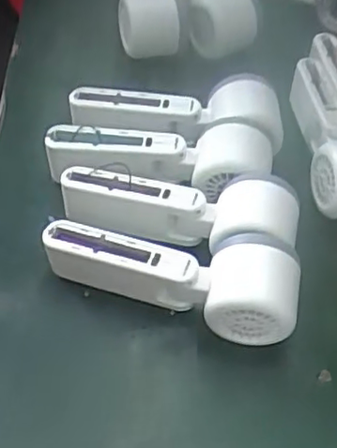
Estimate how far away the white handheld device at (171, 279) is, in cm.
40.0
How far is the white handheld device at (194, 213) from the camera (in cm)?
43.4
